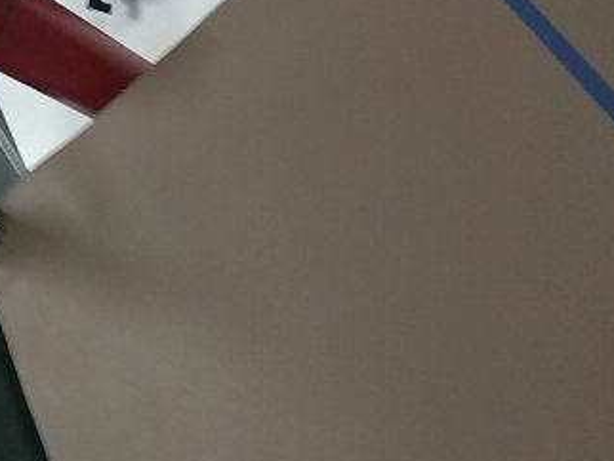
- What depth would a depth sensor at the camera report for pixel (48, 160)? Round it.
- 55 centimeters
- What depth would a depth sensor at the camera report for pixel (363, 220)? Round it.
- 47 centimeters
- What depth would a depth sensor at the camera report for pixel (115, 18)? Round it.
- 61 centimeters
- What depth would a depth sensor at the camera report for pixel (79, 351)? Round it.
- 50 centimeters
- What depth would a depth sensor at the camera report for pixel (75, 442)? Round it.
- 49 centimeters
